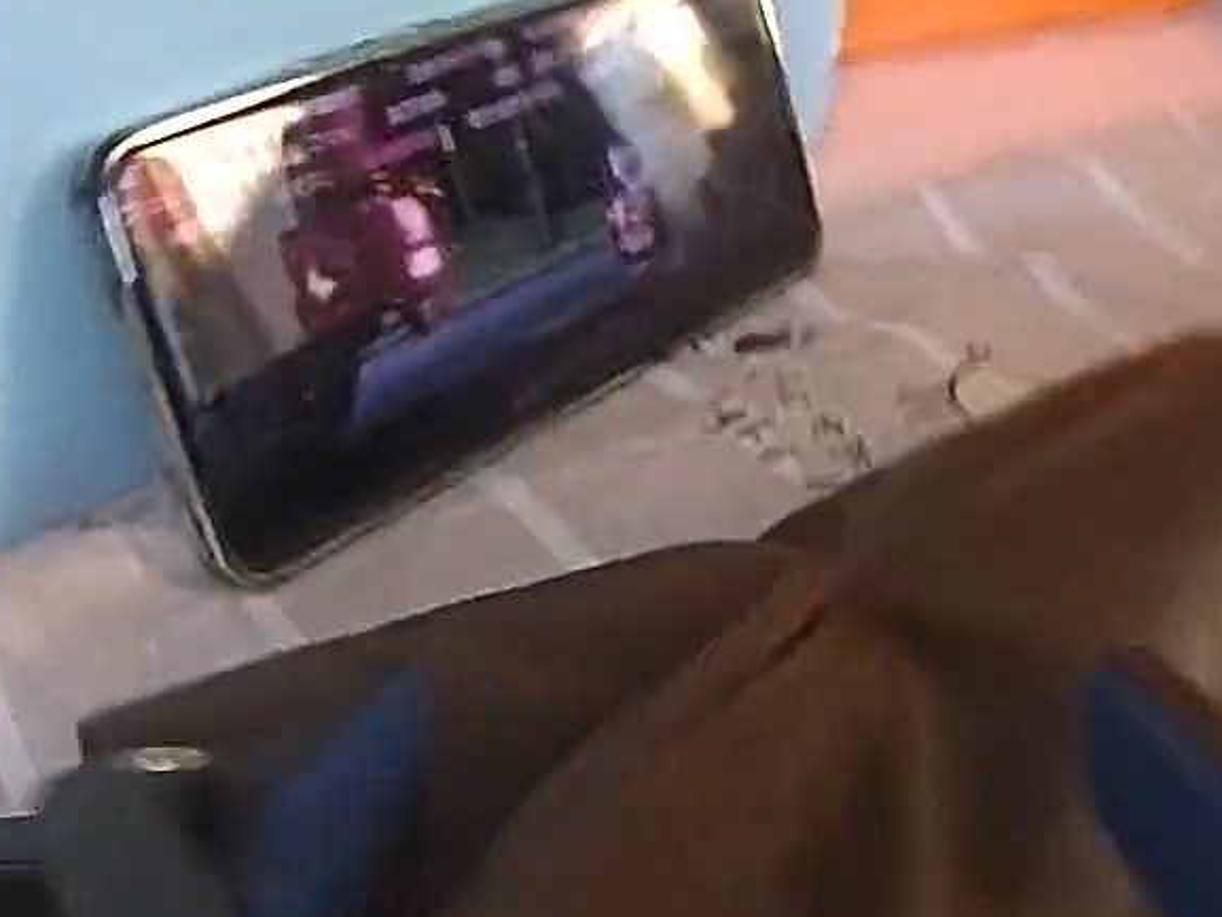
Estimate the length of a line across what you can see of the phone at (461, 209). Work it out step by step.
Real span ≈ 7.0 cm
Opposite edges: (402, 40), (537, 421)
Span in pixels = √((537 − 402)² + (421 − 40)²) = 404 px
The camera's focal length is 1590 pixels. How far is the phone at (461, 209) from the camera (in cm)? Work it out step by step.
Depth = focal length × real span / span in pixels = 1590 × 7.0 / 404 = 27.5 cm
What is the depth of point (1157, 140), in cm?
40.0
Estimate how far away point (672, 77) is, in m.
0.307
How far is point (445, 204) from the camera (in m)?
0.265
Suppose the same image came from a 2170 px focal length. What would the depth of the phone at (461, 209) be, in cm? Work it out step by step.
Depth = focal length × real span / span in pixels = 2170 × 7.0 / 404 = 37.6 cm
